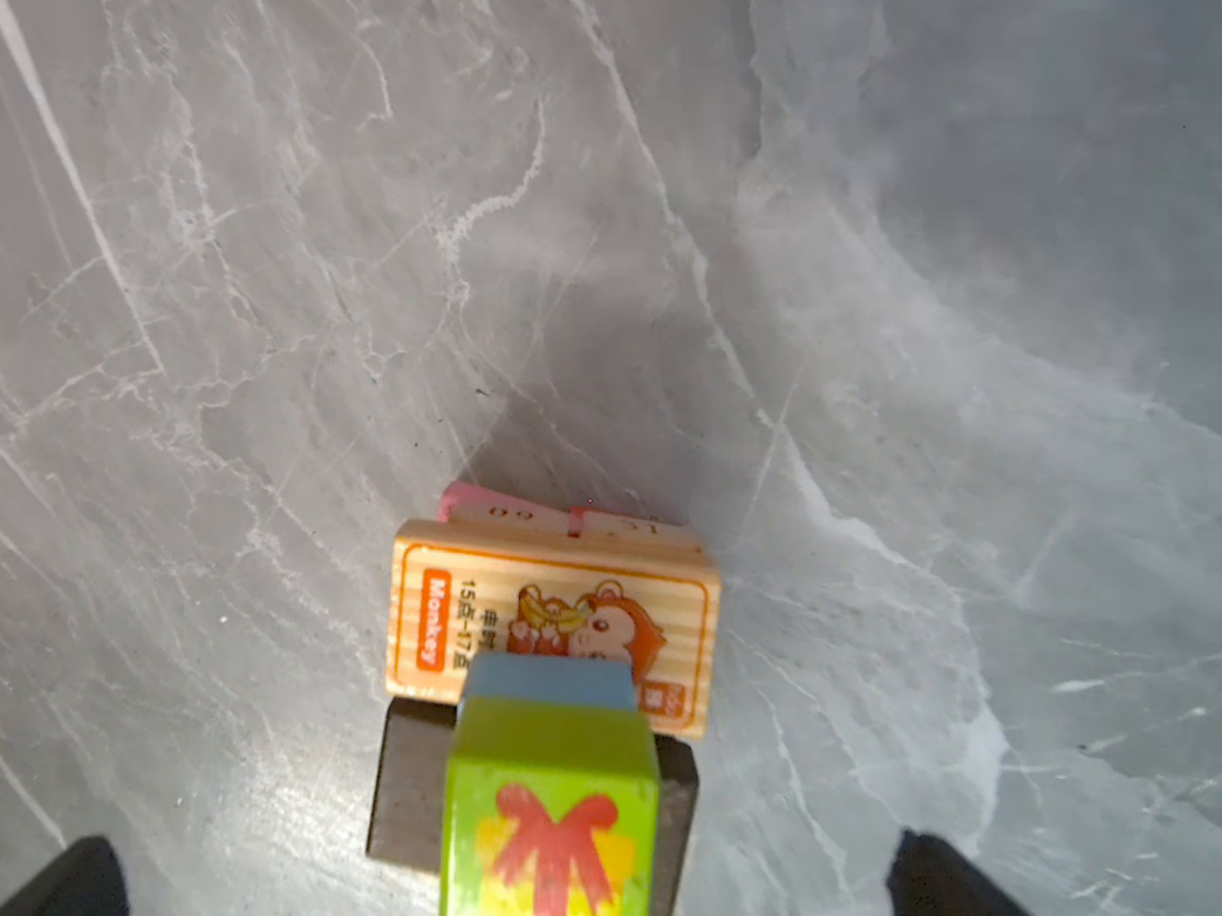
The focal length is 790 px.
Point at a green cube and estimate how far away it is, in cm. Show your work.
Pixel: (551, 768)
Endpoints: (445, 827), (654, 845)
Apparent span = √((654 - 445)² + (845 - 827)²) = 210 px
Real span ≈ 2.9 cm
Depth = focal length · real span / apparent span = 790 · 2.9 / 210 = 10.9 cm
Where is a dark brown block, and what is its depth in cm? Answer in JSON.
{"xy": [418, 725], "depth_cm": 14.9}
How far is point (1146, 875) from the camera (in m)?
0.20
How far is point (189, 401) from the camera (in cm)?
21.0
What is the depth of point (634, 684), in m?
0.14
